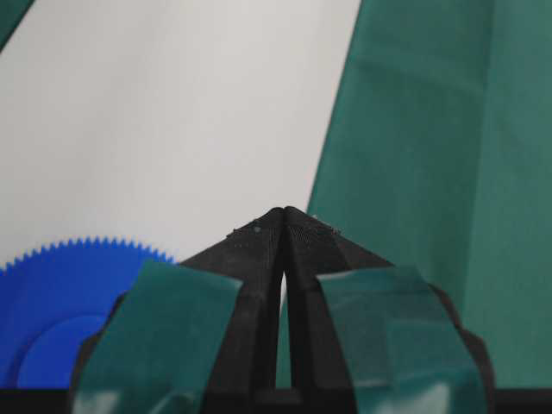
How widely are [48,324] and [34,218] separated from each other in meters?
0.061

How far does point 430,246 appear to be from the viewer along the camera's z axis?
13.59 inches

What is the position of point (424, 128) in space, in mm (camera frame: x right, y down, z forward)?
(110, -52, 380)

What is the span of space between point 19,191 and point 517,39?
375 millimetres

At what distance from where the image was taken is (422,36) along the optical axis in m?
0.411

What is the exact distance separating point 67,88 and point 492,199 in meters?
0.282

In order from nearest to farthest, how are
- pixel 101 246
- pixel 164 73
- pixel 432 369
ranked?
pixel 432 369 < pixel 101 246 < pixel 164 73

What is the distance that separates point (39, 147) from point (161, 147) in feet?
0.226

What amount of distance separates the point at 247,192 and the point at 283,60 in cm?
10.6

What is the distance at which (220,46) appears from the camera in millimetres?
370

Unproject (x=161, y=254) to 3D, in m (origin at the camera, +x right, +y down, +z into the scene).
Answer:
(-0.057, 0.027, 0.297)

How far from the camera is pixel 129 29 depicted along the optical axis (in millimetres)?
361

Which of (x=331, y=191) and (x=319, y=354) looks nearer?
(x=319, y=354)

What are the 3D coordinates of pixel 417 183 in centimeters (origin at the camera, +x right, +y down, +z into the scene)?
(9.9, -1.3, 36.1)

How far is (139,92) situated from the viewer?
342mm

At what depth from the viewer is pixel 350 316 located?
7.6cm

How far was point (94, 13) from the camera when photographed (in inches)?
14.28

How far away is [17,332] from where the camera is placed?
260mm

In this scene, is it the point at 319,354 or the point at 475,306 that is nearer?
the point at 319,354

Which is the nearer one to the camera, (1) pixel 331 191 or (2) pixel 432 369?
(2) pixel 432 369

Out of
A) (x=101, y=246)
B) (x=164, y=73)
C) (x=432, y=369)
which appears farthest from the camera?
(x=164, y=73)

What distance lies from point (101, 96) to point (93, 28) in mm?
55

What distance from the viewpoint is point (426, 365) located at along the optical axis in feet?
0.214
